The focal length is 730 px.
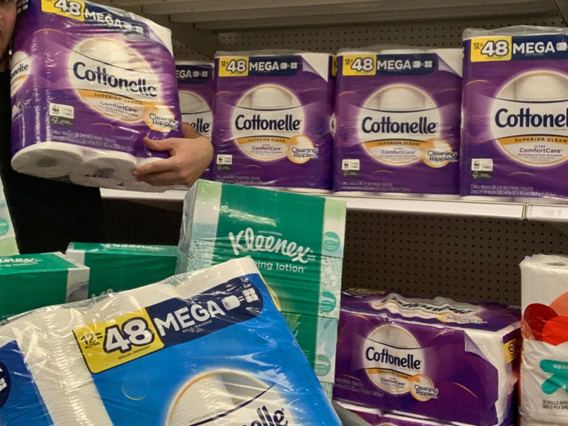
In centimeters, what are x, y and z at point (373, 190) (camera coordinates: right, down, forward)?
(25, -6, 200)

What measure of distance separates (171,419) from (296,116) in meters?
1.31

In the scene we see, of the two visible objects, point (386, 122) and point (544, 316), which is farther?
point (386, 122)

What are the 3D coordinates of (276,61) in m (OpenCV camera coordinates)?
(-0.02, -0.44, 2.09)

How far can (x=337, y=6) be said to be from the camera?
2.29 metres

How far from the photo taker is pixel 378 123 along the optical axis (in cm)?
199

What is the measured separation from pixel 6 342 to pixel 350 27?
1941mm

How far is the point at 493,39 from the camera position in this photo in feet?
6.01

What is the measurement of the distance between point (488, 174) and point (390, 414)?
652 millimetres

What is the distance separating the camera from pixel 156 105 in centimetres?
179

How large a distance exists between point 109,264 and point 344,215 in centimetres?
44

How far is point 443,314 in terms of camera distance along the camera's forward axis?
186 cm

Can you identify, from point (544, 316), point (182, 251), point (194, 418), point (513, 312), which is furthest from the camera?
point (513, 312)

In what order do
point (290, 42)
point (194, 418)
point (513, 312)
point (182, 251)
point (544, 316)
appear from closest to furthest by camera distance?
point (194, 418) → point (182, 251) → point (544, 316) → point (513, 312) → point (290, 42)

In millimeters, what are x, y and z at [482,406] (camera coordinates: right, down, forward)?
(466, 455, 1714)

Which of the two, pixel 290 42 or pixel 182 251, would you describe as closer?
pixel 182 251

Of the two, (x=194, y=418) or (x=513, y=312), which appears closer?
(x=194, y=418)

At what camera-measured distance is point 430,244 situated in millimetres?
2479

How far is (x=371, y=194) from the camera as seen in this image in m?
2.01

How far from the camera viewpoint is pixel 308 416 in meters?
0.94

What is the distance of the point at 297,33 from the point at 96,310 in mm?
1878

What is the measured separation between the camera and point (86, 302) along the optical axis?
3.29ft

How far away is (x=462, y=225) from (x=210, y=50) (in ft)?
3.75
